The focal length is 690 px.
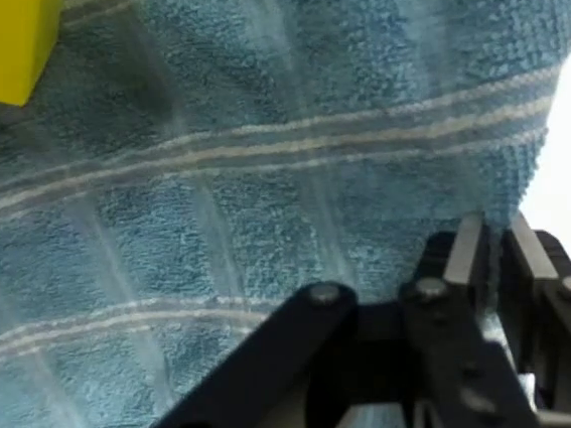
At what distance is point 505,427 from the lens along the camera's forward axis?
8.4 cm

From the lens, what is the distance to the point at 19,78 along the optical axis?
171 mm

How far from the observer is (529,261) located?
5.47 inches

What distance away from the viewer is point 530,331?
0.134 metres

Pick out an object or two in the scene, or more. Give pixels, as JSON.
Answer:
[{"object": "blue towel", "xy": [197, 59]}]

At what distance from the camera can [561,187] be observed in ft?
0.923
